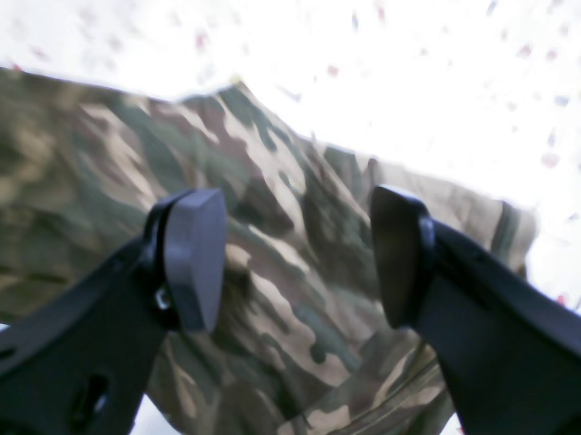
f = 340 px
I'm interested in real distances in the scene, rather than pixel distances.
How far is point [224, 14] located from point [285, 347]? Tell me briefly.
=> Straight line: 8.8 in.
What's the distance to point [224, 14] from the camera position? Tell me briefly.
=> 9.0 in, roughly.
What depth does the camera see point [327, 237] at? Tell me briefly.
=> Looks like 8.5 in.
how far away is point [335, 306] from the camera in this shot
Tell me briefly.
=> It's roughly 8.4 in from the lens.
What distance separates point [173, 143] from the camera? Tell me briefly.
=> 7.9 in.
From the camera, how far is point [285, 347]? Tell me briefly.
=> Point [285, 347] sits about 8.0 in away.
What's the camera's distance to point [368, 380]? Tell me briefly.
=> 8.4 in from the camera.
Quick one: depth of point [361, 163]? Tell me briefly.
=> It's about 8.7 in away.
